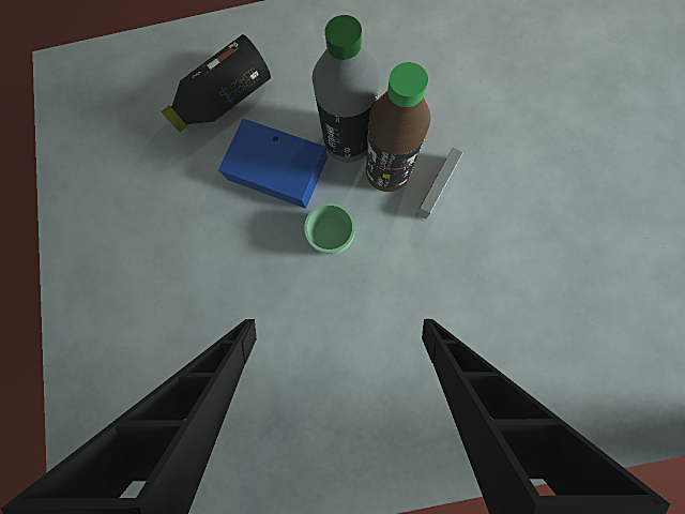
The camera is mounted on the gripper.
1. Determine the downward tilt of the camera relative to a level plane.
~80 degrees
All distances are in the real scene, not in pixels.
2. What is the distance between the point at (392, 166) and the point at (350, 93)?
~8 cm
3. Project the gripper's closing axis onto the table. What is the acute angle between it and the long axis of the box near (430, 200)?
~60 degrees
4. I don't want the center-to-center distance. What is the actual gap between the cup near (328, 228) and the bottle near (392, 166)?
~5 cm
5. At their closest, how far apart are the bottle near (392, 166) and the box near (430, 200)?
~3 cm
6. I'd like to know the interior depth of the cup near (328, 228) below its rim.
~3 cm
